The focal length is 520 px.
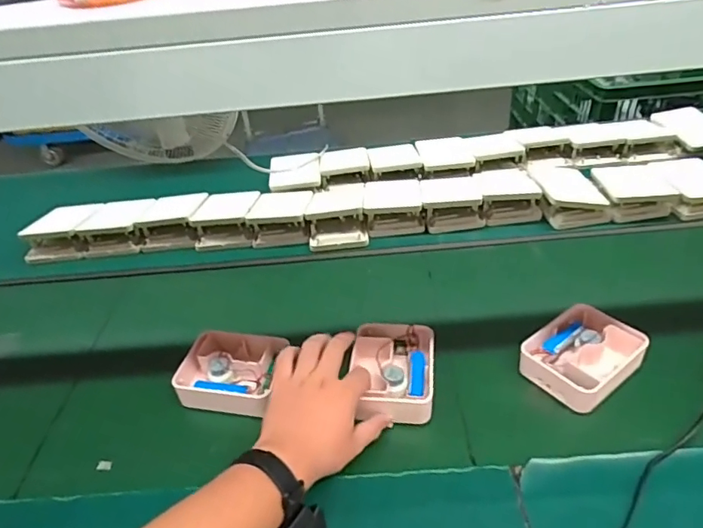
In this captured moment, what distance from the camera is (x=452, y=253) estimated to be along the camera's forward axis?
833 millimetres

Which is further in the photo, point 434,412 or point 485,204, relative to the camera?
point 485,204

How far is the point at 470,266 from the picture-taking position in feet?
2.707

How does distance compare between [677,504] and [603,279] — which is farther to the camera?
[603,279]

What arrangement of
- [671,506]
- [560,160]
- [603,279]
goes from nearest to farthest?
1. [671,506]
2. [603,279]
3. [560,160]

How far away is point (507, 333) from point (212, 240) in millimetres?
525

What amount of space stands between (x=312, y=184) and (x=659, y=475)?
724mm

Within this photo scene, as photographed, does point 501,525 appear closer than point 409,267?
Yes

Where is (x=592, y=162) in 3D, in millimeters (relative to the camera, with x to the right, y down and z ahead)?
(478, -201, 1026)

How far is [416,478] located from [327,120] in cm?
256.7

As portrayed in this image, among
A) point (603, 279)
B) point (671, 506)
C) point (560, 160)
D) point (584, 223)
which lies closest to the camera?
point (671, 506)

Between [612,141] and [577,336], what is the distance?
0.560 meters

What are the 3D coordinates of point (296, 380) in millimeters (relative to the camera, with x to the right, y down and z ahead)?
(-58, 124, 550)

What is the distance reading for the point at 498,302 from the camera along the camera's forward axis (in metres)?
0.811

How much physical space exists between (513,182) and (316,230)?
14.06 inches

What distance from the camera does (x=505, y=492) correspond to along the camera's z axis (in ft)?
1.686

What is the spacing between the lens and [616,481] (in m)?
0.502

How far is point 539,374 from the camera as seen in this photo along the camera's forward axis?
61.8 centimetres

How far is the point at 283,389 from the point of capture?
0.549 metres

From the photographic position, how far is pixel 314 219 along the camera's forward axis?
2.911 ft

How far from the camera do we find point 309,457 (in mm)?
477

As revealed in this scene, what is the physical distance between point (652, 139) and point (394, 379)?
0.780 meters

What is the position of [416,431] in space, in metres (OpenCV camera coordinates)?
(0.075, 0.191, 0.591)
